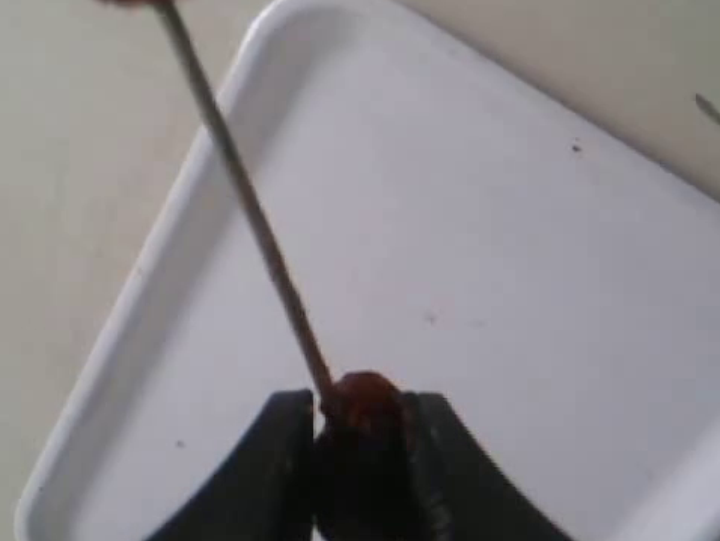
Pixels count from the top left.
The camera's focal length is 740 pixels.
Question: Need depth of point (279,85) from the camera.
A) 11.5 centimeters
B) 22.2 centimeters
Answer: B) 22.2 centimeters

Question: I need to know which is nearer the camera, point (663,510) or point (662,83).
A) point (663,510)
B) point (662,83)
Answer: B) point (662,83)

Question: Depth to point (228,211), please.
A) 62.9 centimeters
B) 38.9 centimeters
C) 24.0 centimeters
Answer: C) 24.0 centimeters

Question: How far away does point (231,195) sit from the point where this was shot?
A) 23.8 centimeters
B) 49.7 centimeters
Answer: A) 23.8 centimeters

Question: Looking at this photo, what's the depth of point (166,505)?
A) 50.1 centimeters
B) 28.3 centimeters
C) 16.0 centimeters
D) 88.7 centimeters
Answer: B) 28.3 centimeters

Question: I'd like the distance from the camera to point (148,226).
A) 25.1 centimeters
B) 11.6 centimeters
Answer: A) 25.1 centimeters

